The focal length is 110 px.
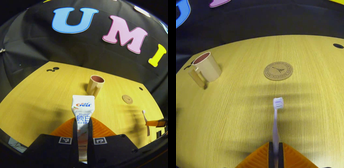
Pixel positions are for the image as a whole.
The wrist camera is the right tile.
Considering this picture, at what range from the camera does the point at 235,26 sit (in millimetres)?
490

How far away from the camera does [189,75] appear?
481 millimetres

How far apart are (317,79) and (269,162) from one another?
266mm

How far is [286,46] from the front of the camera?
425 millimetres

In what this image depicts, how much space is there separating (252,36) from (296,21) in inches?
10.51

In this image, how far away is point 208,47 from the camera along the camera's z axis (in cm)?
62.9

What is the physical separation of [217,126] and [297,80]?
0.838ft

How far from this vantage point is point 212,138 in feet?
0.69

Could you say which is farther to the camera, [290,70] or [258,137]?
[290,70]

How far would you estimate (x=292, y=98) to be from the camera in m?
0.24

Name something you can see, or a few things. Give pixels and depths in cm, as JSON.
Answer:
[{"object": "desk", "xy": [340, 108], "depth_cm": 18.9}, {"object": "coaster", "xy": [278, 70], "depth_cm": 31.7}, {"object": "toothbrush", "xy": [275, 122], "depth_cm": 15.1}]

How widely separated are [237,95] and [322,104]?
0.22 m

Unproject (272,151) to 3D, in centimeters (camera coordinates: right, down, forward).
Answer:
(1.2, 9.0, 10.2)

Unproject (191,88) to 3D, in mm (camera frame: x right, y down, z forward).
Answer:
(-294, 11, 382)

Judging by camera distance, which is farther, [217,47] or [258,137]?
[217,47]

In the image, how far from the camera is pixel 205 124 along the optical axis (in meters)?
0.24

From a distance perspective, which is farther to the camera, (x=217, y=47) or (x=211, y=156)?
(x=217, y=47)

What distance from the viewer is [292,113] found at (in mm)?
215
